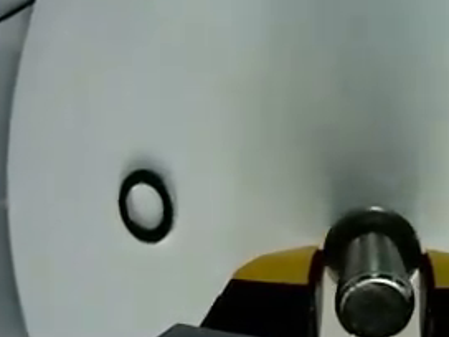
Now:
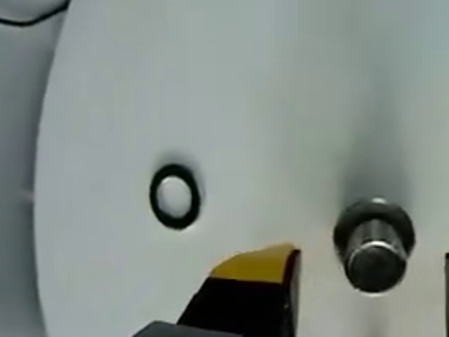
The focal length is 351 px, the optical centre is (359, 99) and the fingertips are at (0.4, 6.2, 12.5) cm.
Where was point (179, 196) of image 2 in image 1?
[150, 205]
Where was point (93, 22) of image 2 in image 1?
[62, 16]
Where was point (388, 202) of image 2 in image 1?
[386, 210]
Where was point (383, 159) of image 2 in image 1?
[376, 161]
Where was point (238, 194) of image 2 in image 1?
[214, 203]
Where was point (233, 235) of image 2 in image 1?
[211, 247]
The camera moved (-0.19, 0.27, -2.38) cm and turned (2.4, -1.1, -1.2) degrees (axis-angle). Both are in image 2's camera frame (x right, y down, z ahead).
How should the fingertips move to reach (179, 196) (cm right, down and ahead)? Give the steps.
In image 1: (150, 205)
Lens distortion: too large to triangulate
Depth ≈ 16.3 cm
Right of the camera ≈ -9.5 cm
Down from the camera ≈ 5.1 cm
From the fingertips = (right, down, depth) − fingertips = (-9.5, 5.1, 16.3) − (0.4, 6.2, 12.5) = (-9.9, -1.1, 3.8) cm
Between the fingers? no
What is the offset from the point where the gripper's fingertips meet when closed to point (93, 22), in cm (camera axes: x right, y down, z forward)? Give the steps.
In image 1: (62, 16)
Lens distortion: too large to triangulate
Depth ≈ 19.3 cm
Right of the camera ≈ -19.0 cm
Down from the camera ≈ -5.5 cm
From the fingertips = (right, down, depth) − fingertips = (-19.0, -5.5, 19.3) − (0.4, 6.2, 12.5) = (-19.4, -11.7, 6.8) cm
Between the fingers? no
